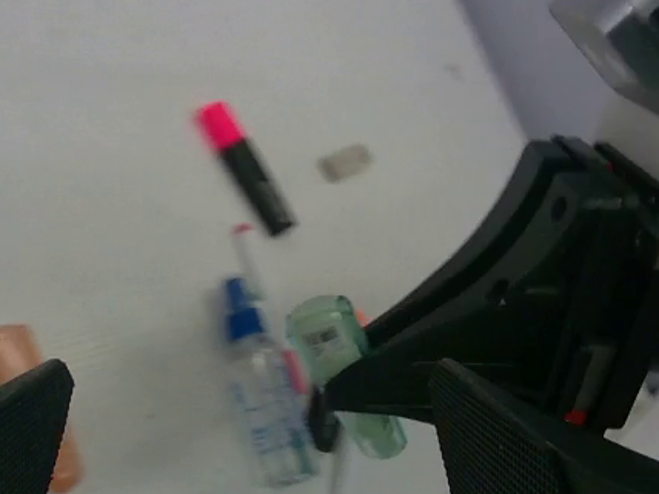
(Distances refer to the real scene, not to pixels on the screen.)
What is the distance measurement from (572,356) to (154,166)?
28.9cm

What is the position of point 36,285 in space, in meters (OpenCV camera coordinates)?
(-0.157, 0.020, 0.308)

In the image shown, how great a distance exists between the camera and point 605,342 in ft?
0.647

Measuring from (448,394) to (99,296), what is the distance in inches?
9.72

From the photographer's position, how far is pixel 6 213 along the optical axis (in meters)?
0.315

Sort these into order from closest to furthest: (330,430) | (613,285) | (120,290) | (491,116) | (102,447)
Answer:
(613,285)
(102,447)
(120,290)
(330,430)
(491,116)

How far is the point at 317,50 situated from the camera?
0.577 m

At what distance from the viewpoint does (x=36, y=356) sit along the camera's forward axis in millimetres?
285

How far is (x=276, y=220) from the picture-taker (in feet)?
1.415

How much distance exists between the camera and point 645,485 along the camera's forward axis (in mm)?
76

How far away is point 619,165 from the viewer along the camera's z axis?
0.212 meters

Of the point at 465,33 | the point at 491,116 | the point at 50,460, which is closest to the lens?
the point at 50,460

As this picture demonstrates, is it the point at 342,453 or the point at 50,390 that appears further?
the point at 342,453

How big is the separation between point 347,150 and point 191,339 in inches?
9.50

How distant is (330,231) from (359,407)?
259 millimetres

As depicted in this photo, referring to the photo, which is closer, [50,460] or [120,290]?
[50,460]

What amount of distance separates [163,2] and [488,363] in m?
0.385

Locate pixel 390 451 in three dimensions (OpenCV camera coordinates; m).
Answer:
(0.025, 0.086, 0.248)

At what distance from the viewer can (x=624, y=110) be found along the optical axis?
211 millimetres

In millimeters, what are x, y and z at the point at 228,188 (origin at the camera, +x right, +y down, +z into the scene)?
(-72, -41, 429)

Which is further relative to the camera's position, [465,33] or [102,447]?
[465,33]

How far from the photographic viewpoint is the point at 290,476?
1.119 feet

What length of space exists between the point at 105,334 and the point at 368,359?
6.74 inches
